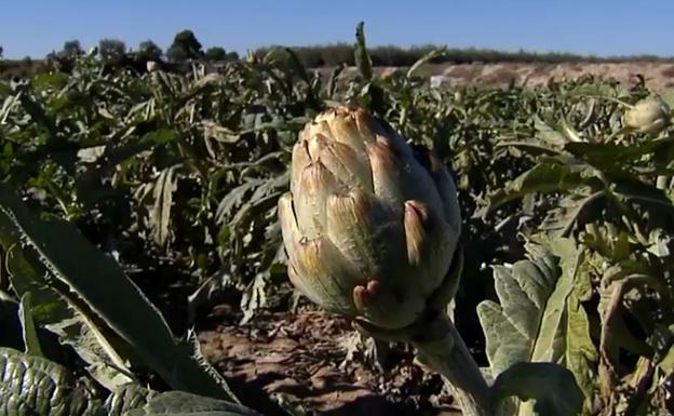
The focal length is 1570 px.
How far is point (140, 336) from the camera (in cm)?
84.5
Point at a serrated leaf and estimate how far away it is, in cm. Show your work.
Pixel: (538, 312)
Edge pixels: (531, 361), (550, 240)
Size in pixels = sqrt((550 - 531)**2 + (361 - 240)**2) = 122 px
True size ~ 7.7 cm
Distance from the camera = focal length * true size / size in pixels = 1570 * 7.7 / 122 = 99.1 cm
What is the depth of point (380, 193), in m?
0.746
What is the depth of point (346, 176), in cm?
74.9
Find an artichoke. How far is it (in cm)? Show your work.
Pixel: (369, 220)
Edge pixels: (328, 110), (406, 324)
Size in pixels = sqrt((406 - 328)**2 + (324 - 110)**2) = 228 px
True size ~ 10.8 cm
Distance from the camera = focal length * true size / size in pixels = 1570 * 10.8 / 228 = 74.4 cm
